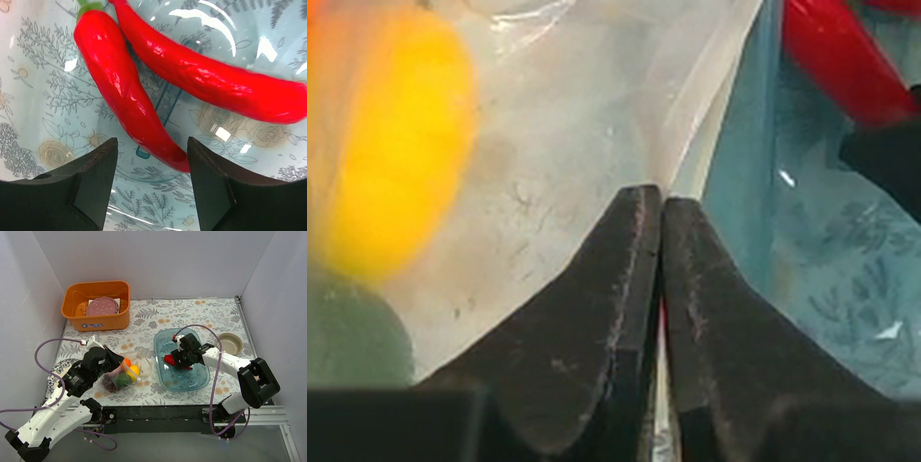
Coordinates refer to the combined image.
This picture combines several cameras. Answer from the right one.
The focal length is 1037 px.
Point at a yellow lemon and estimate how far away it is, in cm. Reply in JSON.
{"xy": [361, 139], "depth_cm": 26.8}
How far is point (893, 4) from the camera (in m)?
0.46
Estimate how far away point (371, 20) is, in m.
0.28
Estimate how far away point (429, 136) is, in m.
0.28
